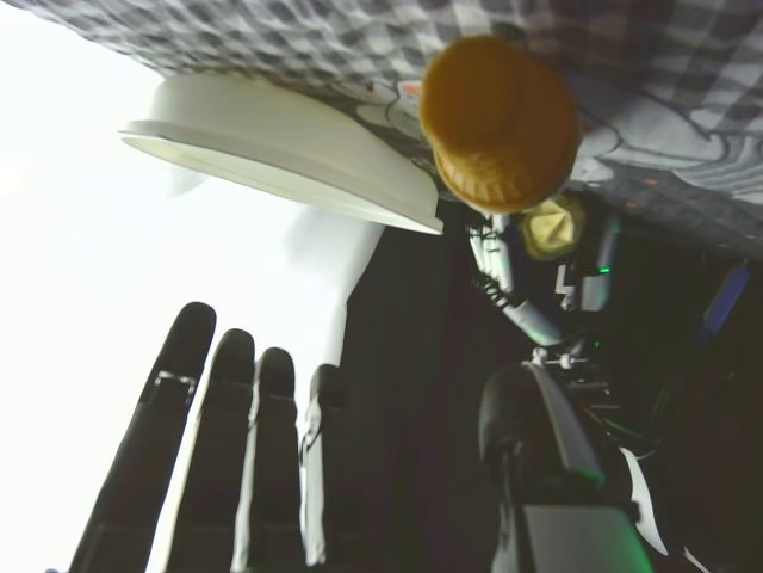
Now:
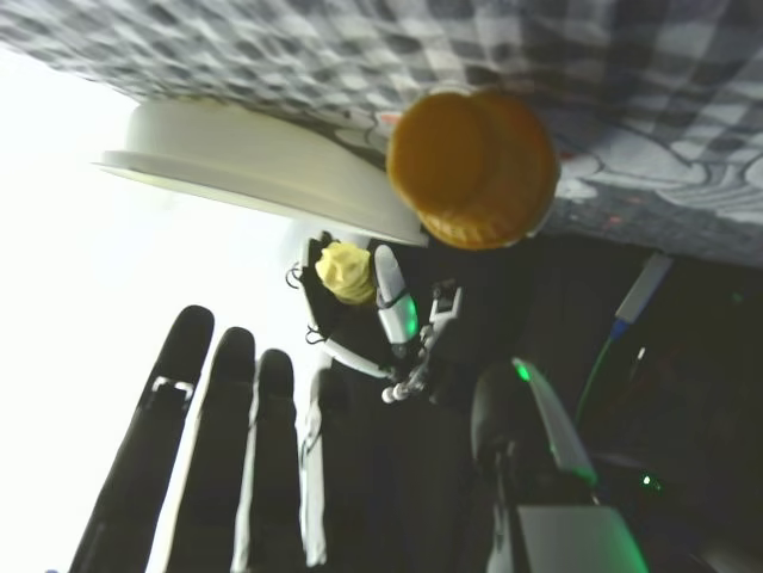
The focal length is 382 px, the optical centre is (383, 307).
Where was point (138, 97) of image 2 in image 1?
[166, 71]
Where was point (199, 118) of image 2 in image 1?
[226, 90]
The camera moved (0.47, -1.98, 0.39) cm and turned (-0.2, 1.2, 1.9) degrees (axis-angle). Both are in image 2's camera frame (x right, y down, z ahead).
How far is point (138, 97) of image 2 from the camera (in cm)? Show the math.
Match in image 1: (166, 71)
Lens distortion: too large to triangulate
Depth by eye ≈ 27.3 cm
